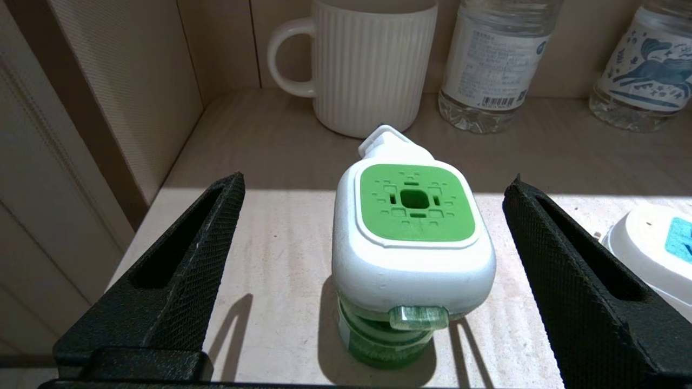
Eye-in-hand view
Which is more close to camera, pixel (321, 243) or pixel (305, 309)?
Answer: pixel (305, 309)
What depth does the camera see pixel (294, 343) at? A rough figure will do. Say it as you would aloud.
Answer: seventeen centimetres
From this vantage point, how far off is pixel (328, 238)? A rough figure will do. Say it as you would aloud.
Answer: twenty-one centimetres
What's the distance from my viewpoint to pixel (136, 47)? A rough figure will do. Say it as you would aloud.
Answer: twenty-one centimetres
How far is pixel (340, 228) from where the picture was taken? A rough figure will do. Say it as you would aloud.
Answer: eleven centimetres
